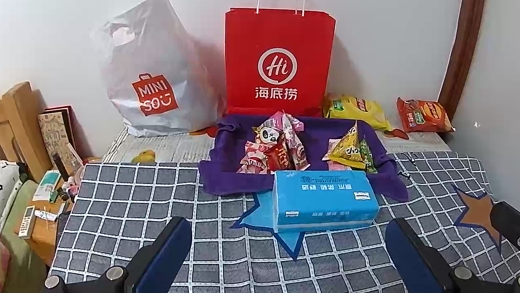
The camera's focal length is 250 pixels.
[request] the tissue box, width
Answer in inches.
[reply] 3.6 inches.
[request] What's the distance to the white bag at pixel x=156, y=81 from the camera position, in inches?
[reply] 18.1 inches.
[request] Which one's nearer, the tissue box or the yellow chip bag at pixel x=346, y=107?
[reply] The tissue box.
[request] Estimate depth: the purple cloth at pixel x=218, y=175. Answer in inches.
[reply] 16.1 inches.
